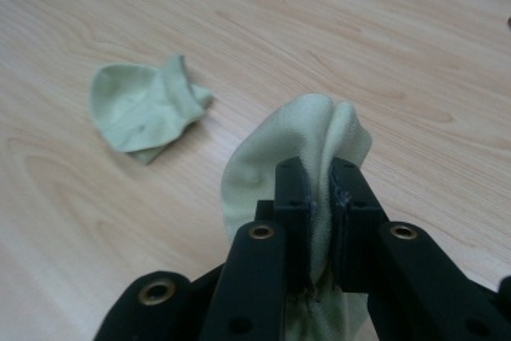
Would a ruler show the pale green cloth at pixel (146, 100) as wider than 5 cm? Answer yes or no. yes
